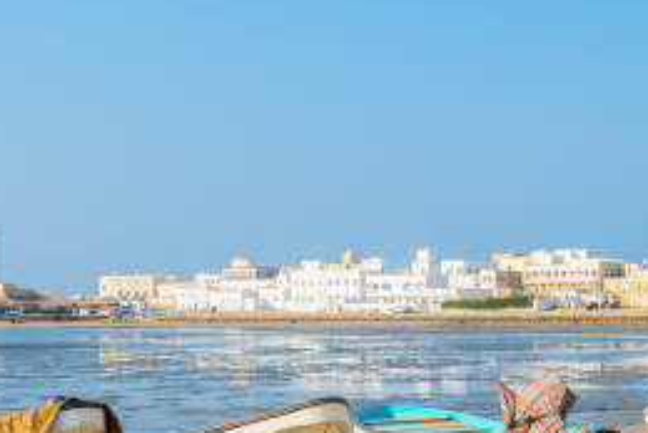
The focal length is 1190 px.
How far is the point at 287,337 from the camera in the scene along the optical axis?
75940mm

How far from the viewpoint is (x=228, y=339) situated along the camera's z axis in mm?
72816

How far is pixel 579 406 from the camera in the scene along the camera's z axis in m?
24.5

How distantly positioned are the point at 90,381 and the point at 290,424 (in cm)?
2457

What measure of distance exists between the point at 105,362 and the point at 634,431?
31.4 metres

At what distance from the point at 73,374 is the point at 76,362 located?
8695mm

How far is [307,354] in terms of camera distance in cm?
5144

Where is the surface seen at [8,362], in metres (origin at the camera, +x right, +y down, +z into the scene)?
(-12.69, 5.90, 48.81)

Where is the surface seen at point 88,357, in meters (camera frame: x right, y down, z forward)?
(-10.14, 6.10, 52.05)

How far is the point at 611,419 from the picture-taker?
22.1 m

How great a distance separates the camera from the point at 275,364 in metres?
43.5

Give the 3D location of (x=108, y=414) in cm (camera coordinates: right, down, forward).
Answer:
(-185, 171, 1036)

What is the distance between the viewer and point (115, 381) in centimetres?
3476

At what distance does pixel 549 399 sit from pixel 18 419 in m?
5.04

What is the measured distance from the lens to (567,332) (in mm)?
76329

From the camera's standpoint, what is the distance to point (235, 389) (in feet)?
101

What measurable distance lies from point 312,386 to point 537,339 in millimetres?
34277
